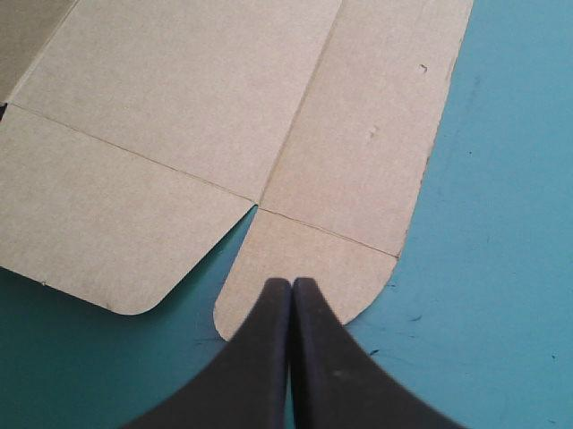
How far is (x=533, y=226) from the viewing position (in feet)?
0.881

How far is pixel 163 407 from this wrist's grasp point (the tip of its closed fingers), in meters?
0.062

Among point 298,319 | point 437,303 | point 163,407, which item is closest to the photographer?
point 163,407

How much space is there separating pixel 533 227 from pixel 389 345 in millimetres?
114

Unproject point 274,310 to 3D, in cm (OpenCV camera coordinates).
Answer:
(-0.2, 2.6, 9.8)

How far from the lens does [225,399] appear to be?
66mm

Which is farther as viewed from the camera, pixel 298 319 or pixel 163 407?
pixel 298 319

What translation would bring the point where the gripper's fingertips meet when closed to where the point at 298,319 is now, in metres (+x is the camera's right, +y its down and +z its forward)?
(0.001, -0.005, -0.026)

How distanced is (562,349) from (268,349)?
0.231 metres

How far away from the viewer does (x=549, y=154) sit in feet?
0.956

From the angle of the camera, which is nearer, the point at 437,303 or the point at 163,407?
the point at 163,407

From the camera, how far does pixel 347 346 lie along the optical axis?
0.277ft

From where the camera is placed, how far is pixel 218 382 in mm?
72

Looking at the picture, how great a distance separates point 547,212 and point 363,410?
0.258 meters

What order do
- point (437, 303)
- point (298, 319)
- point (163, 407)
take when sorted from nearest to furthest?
1. point (163, 407)
2. point (298, 319)
3. point (437, 303)

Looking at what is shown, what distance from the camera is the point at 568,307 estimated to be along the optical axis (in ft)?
0.829

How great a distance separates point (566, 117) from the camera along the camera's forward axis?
0.304 meters

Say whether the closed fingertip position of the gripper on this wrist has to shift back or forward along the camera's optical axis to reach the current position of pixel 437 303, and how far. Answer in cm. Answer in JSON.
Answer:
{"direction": "forward", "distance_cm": 13.1}

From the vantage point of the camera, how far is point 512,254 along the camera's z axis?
26.2 centimetres

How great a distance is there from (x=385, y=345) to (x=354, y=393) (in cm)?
18.5

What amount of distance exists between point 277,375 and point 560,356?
234mm

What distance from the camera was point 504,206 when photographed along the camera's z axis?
273mm

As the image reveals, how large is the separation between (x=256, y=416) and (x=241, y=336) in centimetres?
2.7

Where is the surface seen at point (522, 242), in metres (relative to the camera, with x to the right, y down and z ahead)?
(0.140, 0.029, 0.265)

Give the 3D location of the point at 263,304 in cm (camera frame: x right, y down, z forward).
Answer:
(-0.5, 2.5, 10.1)
